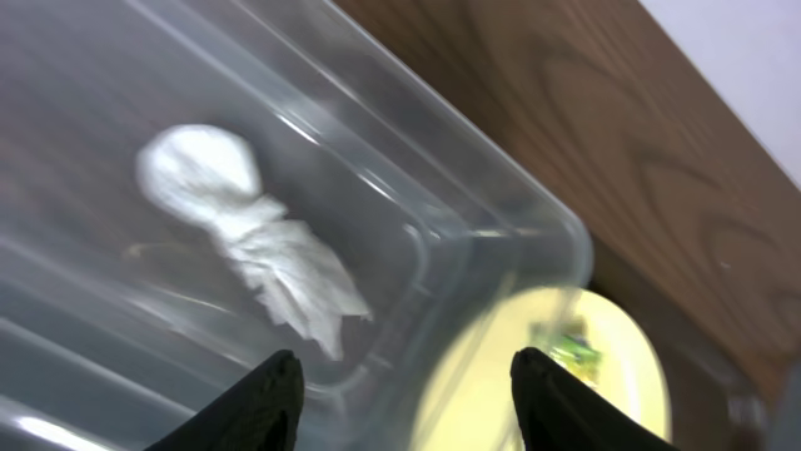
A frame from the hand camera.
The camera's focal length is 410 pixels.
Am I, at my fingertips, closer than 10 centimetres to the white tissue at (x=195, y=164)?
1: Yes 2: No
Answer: 2
